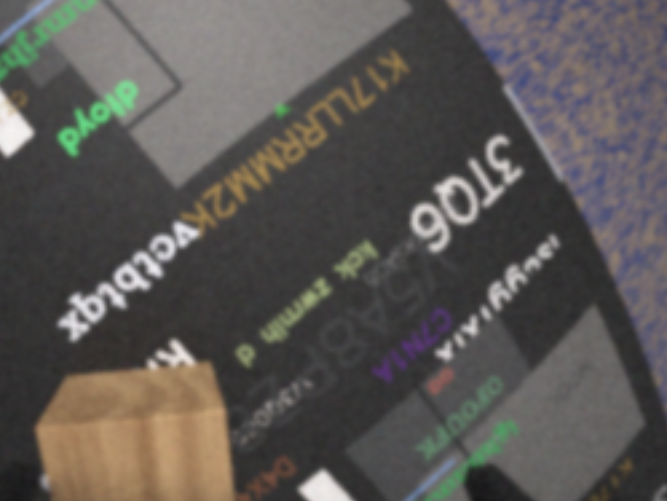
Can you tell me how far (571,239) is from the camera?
206 millimetres

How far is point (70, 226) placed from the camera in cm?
14.8

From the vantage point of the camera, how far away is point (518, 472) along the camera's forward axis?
205 millimetres

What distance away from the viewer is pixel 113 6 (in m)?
0.148

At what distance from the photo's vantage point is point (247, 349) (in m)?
0.167

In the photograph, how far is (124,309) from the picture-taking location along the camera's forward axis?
0.154 metres

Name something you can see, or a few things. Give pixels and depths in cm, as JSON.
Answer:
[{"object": "cube", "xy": [140, 472], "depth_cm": 11.4}]

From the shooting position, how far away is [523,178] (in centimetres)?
19.7
